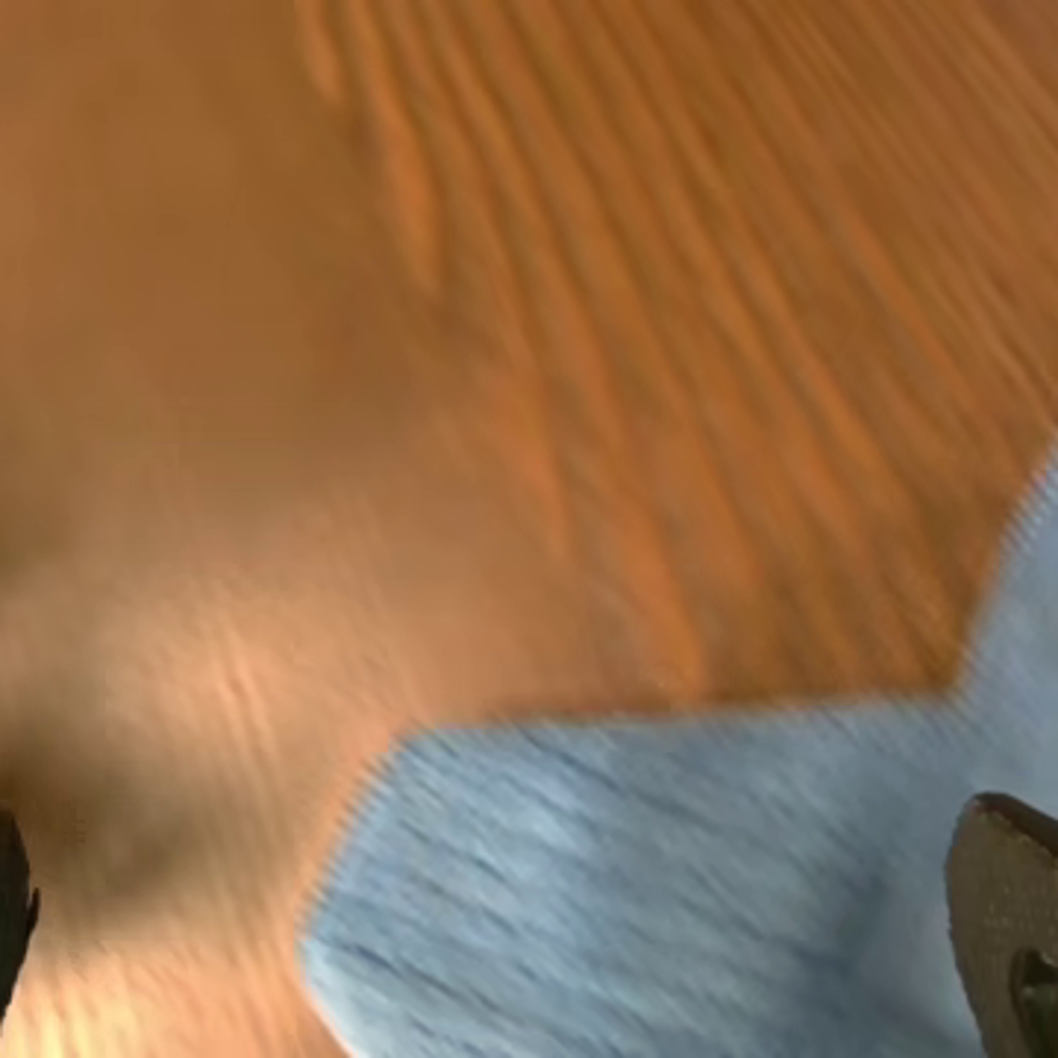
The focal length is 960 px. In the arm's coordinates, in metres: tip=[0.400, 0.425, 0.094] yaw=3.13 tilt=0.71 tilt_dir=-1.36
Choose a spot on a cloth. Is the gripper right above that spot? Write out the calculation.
Cloth: pixel (636, 886)
Where the gripper would land: (569, 829)
Offset right in the image: about 0.013 m
Offset up in the image: about -0.011 m
Image right, in the arm's axes = (cos(yaw), sin(yaw)) = (cos(3.13), sin(3.13)) = (-1.000, 0.012)
Image up, in the arm's axes = (-sin(yaw), cos(yaw)) = (-0.012, -1.000)
Move = offset right * image right + offset up * image up = 0.013 * (-1.000, 0.012) + (-0.011) * (-0.012, -1.000) = (-0.013, 0.011) m
New position = tip + move = (0.400, 0.425) + (-0.013, 0.011) = (0.387, 0.436) m
Length of the move = sqrt((-0.013)^2 + 0.011^2) = 0.017 m
Lined up (within 0.02 m)? 0.017 < 0.02, so yes
